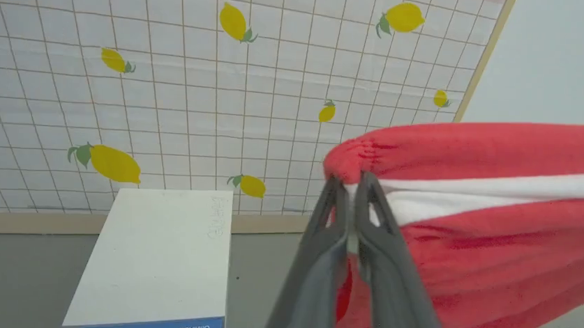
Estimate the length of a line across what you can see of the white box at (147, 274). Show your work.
Physical size ≈ 22.3 cm
Opposite edges: (83, 273), (227, 277)
Size in the image = √((227 − 83)² + (277 − 273)²) = 144 px
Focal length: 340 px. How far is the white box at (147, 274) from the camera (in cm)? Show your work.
Depth = focal length × physical size / size in the image = 340 × 22.3 / 144 = 52.7 cm
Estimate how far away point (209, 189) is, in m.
0.722
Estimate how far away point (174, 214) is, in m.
0.660
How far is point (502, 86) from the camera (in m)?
0.757
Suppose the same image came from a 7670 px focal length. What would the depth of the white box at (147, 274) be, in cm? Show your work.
Depth = focal length × physical size / size in the image = 7670 × 22.3 / 144 = 1187.8 cm
